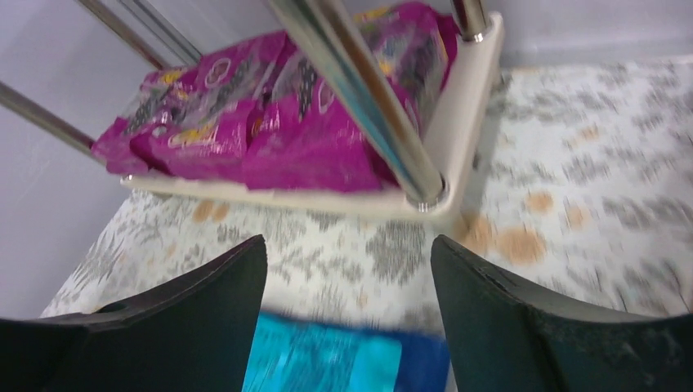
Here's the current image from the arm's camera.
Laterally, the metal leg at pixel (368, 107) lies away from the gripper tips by 0.9 centimetres to the right.
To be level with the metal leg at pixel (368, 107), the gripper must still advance 6.1 centimetres.
